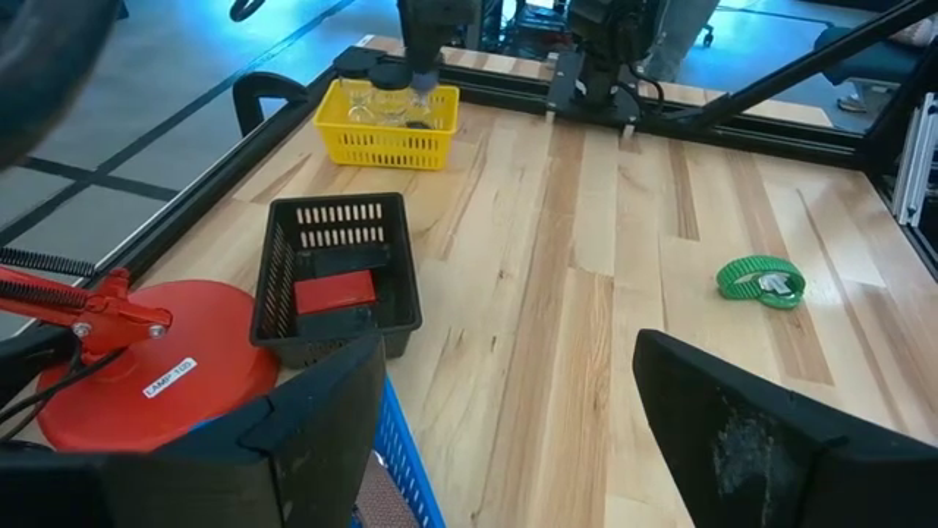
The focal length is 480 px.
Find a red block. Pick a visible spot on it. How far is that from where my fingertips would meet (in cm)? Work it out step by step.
Where the fingertips would meet: pixel (516, 351), depth ≈ 11.0 cm
Red block: pixel (343, 291), depth ≈ 38.6 cm
Ahead = object depth − fingertip depth = 38.6 − 11.0 = 27.6 cm
Right of the fingertips ≈ -11.4 cm
Down from the fingertips ≈ -0.1 cm
Distance = √(ahead² + right² + down²) = √(27.6² + (-11.4)² + (-0.1)²) = 29.9 cm
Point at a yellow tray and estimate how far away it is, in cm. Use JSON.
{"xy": [370, 145], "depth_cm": 52.2}
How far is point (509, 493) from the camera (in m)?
0.300
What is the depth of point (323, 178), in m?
0.525
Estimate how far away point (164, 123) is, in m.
2.202
